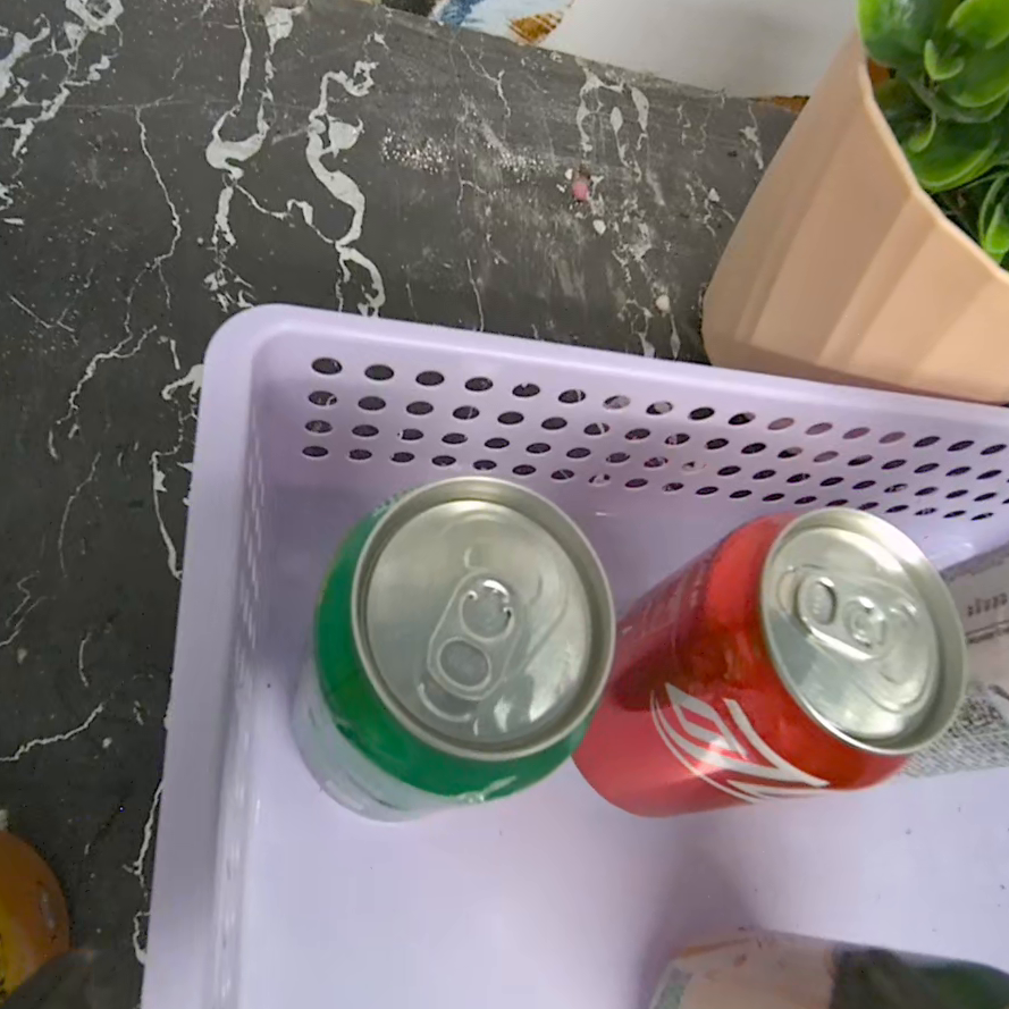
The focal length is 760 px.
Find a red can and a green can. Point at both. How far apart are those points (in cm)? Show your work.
Red can: at (785, 678), depth ~ 16.3 cm
Green can: at (460, 658), depth ~ 14.7 cm
Gap in the image plane ~ 7.0 cm
Depth gap = 16.3 - 14.7 = 1.6 cm
Distance = sqrt(gap in the image plane**2 + depth gap**2) = sqrt(7.0**2 + 1.6**2) = 7.2 cm
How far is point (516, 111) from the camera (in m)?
0.360
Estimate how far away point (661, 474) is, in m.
0.275
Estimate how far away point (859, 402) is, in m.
0.242
